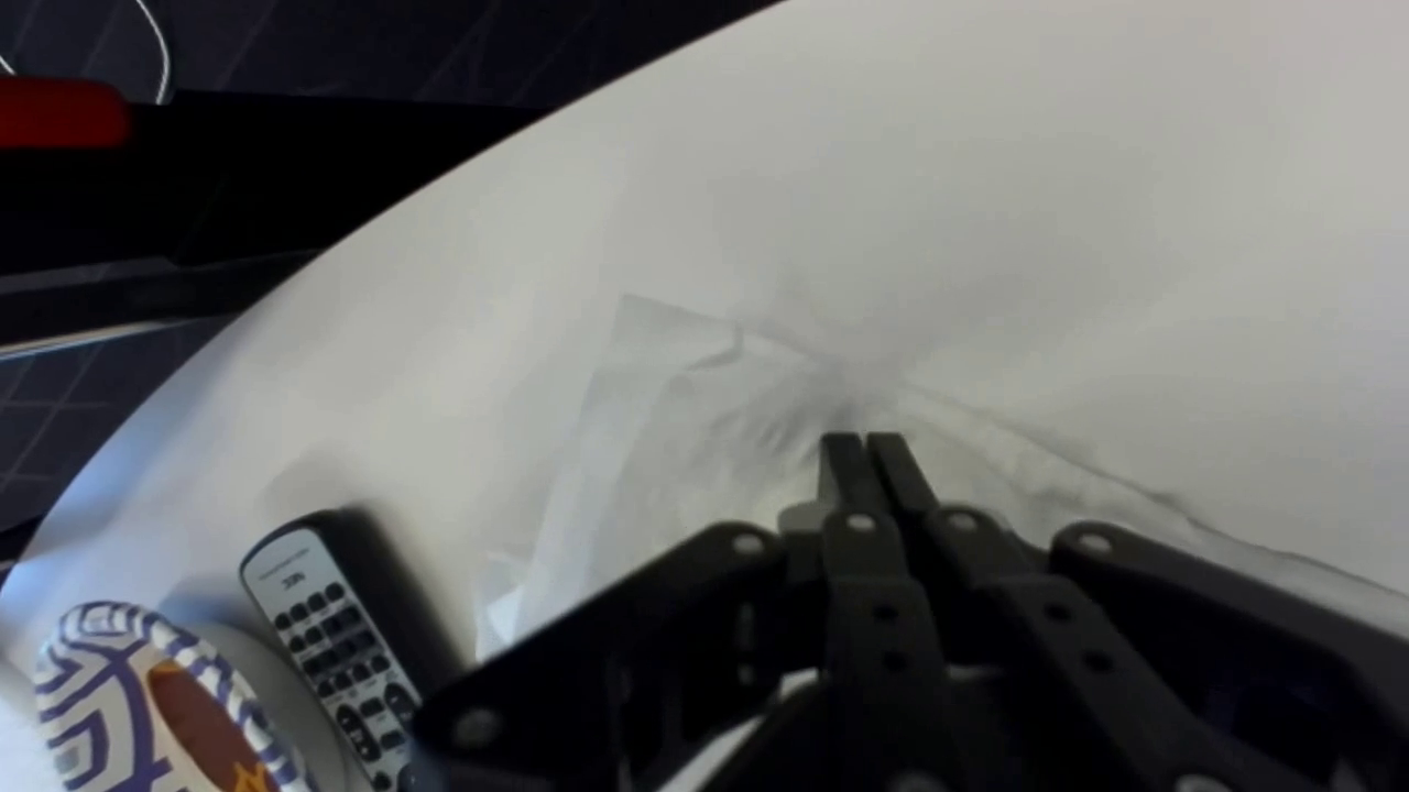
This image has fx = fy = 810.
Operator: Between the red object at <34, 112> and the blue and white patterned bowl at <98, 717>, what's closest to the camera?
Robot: the red object
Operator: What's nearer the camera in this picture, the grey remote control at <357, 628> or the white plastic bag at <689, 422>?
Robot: the white plastic bag
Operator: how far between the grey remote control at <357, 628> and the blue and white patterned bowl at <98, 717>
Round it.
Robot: 16 centimeters
